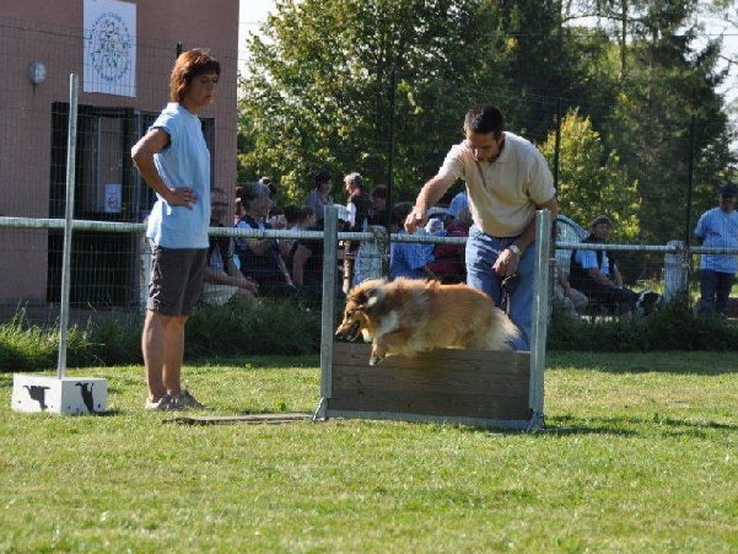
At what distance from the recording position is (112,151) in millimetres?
14609

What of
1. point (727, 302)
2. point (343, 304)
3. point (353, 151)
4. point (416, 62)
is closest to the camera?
point (343, 304)

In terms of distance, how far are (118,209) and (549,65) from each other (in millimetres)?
35245

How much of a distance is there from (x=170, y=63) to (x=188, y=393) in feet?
19.5

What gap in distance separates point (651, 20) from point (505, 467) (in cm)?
4652

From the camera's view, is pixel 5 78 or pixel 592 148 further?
pixel 592 148

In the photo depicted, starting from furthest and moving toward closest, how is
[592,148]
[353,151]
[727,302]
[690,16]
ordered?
[690,16] > [592,148] > [353,151] > [727,302]

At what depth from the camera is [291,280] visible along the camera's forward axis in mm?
13306

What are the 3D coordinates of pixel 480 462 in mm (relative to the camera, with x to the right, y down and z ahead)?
(528, 876, 6269)

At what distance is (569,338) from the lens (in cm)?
1426

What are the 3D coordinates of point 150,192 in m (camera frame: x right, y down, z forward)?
(-2.34, -0.91, 14.29)

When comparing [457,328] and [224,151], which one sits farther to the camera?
[224,151]

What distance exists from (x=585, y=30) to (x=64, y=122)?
3925 centimetres

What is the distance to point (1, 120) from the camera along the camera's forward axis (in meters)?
13.8

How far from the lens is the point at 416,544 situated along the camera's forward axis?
4559mm

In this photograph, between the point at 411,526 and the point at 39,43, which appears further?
the point at 39,43

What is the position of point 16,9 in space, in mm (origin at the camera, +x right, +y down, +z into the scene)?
(-3895, -2960, 14825)

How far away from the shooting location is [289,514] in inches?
197

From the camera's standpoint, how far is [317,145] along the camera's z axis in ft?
85.3

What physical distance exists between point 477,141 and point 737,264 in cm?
985

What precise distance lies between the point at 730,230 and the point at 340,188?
12420mm

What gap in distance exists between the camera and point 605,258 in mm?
15652

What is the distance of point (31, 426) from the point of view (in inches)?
278
